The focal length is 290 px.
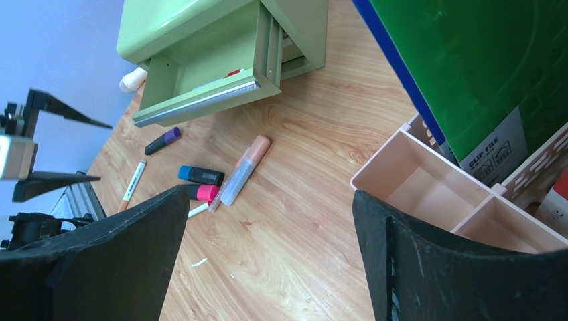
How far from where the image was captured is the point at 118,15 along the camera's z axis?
2.440 feet

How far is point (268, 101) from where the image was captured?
1.569 ft

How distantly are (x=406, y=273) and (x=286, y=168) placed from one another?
32.6cm

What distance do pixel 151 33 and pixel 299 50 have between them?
21.3cm

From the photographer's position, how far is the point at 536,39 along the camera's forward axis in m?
0.173

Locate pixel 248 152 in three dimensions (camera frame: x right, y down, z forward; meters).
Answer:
(-0.050, -0.009, 0.435)

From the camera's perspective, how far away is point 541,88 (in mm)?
201

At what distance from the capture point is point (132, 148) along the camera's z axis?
0.691m

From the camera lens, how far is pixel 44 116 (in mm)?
731

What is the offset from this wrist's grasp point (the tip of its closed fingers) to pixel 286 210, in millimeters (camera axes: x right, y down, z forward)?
(13, 50, 231)

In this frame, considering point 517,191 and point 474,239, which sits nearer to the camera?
point 517,191

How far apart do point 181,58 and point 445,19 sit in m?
0.466

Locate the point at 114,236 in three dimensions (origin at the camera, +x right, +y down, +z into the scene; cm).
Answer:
(-5.0, 2.3, 8.5)

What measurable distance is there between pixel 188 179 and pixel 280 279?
24.8 cm

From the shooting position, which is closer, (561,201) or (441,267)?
(441,267)

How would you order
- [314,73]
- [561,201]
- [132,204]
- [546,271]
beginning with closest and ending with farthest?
[546,271], [561,201], [314,73], [132,204]

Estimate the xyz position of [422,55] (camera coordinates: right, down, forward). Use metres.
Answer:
(0.067, -0.049, 0.134)

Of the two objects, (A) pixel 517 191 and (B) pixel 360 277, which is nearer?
(A) pixel 517 191

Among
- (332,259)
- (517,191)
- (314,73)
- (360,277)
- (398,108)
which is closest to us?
(517,191)

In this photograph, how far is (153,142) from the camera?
24.15 inches

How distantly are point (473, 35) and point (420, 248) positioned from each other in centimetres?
12.6

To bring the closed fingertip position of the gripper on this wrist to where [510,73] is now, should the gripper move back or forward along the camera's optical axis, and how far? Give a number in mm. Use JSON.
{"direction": "forward", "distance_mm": 24}

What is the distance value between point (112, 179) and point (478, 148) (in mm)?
735

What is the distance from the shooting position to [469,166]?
204mm

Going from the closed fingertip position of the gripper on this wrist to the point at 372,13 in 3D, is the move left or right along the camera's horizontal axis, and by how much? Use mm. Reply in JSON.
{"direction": "right", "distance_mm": 43}

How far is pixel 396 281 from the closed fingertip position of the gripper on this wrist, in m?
0.076

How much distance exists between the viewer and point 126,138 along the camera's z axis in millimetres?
732
